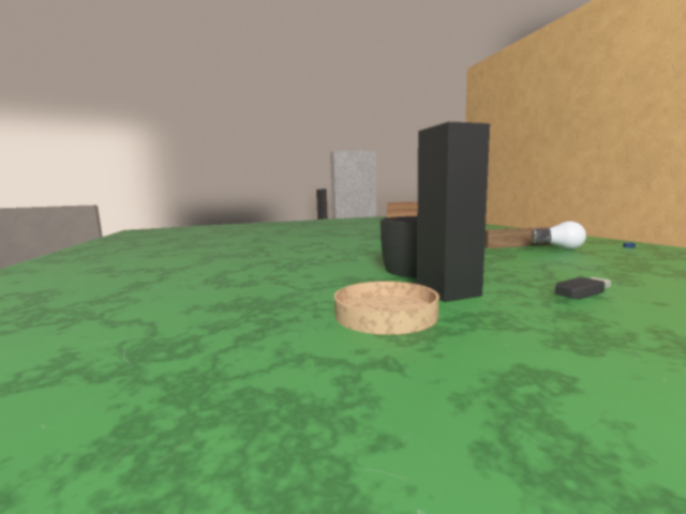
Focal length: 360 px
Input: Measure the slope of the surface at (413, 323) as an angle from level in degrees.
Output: Approx. 89°
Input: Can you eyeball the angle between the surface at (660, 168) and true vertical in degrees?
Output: Approx. 0°
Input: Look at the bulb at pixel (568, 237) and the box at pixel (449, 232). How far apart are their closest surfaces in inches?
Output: Approx. 7.4 inches
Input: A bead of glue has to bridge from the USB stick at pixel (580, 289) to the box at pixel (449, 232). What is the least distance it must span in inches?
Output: Approx. 1.8 inches
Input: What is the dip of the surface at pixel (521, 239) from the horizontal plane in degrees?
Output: Approx. 90°
